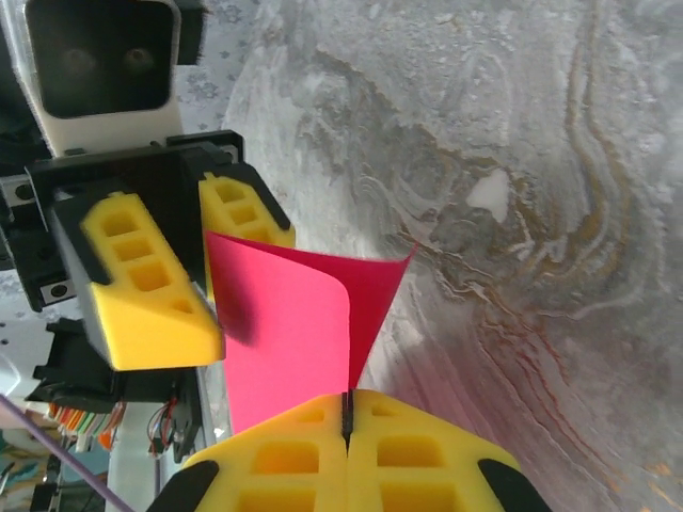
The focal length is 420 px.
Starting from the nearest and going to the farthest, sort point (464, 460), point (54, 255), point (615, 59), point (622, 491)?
point (464, 460) < point (622, 491) < point (615, 59) < point (54, 255)

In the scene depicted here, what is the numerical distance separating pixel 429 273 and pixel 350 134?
4.88 inches

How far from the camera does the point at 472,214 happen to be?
166 millimetres

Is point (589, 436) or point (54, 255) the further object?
point (54, 255)

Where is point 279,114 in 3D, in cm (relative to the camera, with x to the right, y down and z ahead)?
(-6.0, -13.4, 39.4)

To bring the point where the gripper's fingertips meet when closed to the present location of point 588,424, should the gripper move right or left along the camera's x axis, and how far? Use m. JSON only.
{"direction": "right", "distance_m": 0.067}

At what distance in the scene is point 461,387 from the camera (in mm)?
154

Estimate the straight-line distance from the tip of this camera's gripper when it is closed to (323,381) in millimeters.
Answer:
13

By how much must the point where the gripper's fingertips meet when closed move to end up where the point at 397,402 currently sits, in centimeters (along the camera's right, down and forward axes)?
(1.0, -0.6, -1.0)

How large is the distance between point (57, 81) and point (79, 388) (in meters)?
0.382

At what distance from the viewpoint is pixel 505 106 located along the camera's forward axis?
16.2 centimetres

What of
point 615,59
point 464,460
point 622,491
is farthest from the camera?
point 615,59

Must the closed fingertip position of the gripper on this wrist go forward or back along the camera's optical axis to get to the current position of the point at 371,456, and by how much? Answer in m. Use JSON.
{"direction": "back", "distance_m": 0.028}

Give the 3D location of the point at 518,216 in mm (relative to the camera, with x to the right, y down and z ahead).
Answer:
(62, -14, 147)

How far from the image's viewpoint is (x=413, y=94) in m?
0.215

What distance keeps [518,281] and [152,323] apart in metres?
0.119

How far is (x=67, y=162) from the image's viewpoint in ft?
0.484

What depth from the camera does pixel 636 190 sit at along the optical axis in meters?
0.116

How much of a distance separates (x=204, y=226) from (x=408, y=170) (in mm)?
103

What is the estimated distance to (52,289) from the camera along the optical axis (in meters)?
0.171

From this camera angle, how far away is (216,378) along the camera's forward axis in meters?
0.402

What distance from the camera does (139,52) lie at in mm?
139

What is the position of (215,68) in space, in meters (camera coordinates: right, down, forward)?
(-0.198, -0.290, 0.639)

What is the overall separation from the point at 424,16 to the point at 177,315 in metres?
0.198

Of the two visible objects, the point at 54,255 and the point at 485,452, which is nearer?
the point at 485,452

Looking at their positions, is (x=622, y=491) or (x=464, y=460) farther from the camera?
(x=622, y=491)

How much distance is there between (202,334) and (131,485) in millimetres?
560
